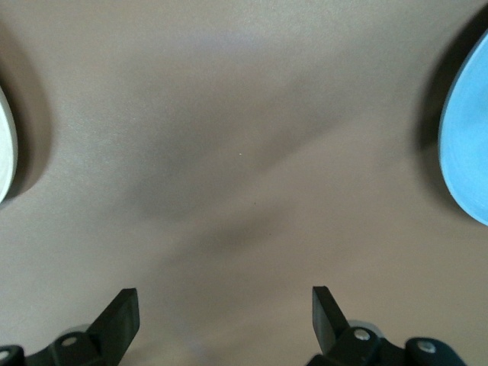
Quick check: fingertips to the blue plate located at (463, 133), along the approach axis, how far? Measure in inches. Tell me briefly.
Approx. 2.3 inches.
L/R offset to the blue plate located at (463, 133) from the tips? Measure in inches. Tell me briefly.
6.7 inches right.
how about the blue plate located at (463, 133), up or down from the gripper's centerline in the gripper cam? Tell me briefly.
Up, toward the blue plate located at (463, 133).
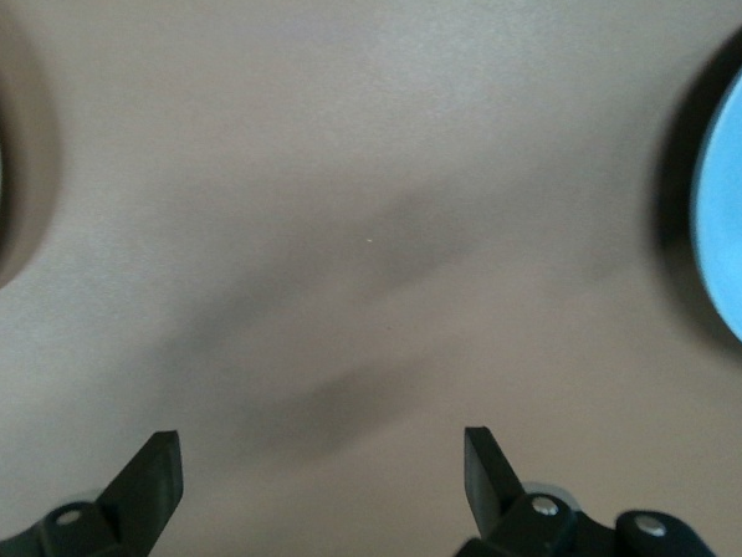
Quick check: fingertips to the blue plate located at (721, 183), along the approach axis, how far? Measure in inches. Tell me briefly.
Approx. 2.3 inches.
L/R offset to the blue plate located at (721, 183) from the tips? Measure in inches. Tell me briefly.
6.9 inches right.
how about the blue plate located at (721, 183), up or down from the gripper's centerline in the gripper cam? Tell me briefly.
Up, toward the blue plate located at (721, 183).
